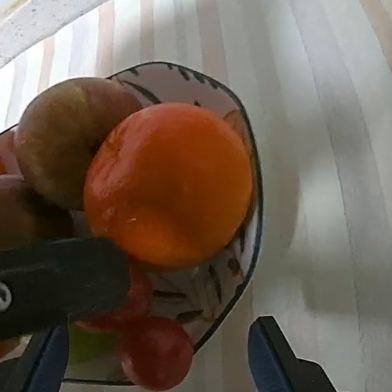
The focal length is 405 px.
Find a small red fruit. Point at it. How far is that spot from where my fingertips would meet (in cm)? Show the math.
Where the fingertips would meet: at (159, 332), depth ≈ 12.9 cm
Small red fruit: at (156, 353), depth ≈ 12.8 cm
Forward = object depth - fingertip depth = 12.8 - 12.9 = -0.1 cm
Right of the fingertips ≈ -0.1 cm
Down from the fingertips ≈ 0.7 cm
Distance = sqrt(forward^2 + right^2 + down^2) = sqrt((-0.1)^2 + (-0.1)^2 + 0.7^2) = 0.7 cm
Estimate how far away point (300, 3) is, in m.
0.191
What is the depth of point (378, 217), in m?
0.145
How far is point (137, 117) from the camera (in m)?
0.141
